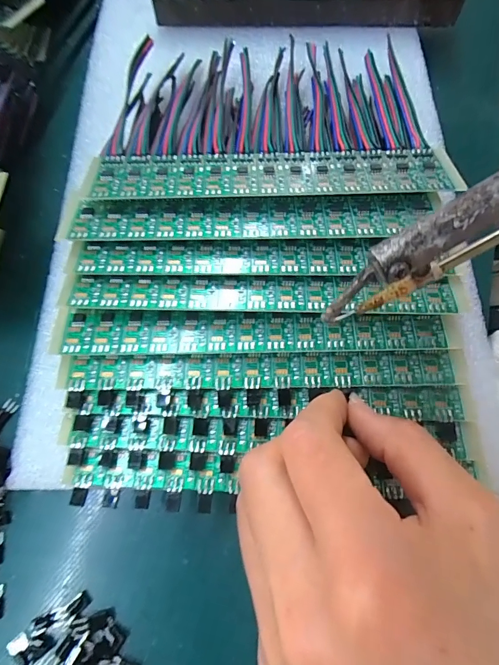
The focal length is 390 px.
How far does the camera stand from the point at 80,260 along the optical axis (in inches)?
6.36

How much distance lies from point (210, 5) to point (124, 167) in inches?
5.67

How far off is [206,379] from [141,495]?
50mm

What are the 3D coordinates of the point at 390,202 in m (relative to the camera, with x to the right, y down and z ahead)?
(0.063, -0.059, 0.173)

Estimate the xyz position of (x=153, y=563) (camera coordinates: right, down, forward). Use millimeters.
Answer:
(-39, 94, 157)

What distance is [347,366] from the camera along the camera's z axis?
15.8cm

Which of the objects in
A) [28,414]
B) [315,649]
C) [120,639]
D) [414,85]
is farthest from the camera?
[414,85]

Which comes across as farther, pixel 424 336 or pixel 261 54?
pixel 261 54

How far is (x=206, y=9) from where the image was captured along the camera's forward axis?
24.0 centimetres

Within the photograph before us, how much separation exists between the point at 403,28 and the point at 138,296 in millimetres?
244

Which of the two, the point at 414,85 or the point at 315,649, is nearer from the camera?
the point at 315,649

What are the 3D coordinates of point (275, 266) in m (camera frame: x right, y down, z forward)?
(0.011, -0.028, 0.161)

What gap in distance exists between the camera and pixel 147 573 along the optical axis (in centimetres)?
15.6

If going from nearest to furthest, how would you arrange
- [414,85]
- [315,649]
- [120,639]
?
1. [315,649]
2. [120,639]
3. [414,85]

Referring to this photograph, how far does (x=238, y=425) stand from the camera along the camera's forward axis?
0.515ft

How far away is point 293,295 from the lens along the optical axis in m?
0.159

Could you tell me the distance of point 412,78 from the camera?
0.232 metres

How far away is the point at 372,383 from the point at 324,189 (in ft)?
0.279

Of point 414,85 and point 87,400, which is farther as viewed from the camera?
point 414,85

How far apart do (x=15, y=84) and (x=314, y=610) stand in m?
0.287

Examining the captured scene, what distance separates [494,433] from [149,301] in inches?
11.29

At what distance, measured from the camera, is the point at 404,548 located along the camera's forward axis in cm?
8.3

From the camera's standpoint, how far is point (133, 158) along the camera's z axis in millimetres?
181
